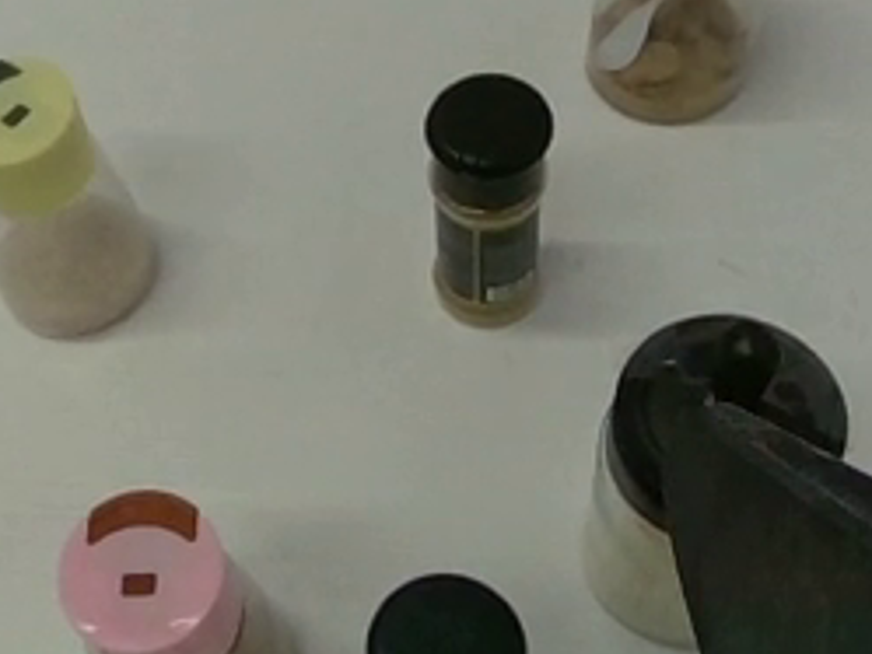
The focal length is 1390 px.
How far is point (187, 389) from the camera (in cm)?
51.8
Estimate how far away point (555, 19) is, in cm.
59.4
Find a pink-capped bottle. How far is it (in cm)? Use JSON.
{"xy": [190, 648], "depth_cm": 36.6}
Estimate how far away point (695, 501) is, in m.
0.139
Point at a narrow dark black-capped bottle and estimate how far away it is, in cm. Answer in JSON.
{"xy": [485, 124], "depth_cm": 44.2}
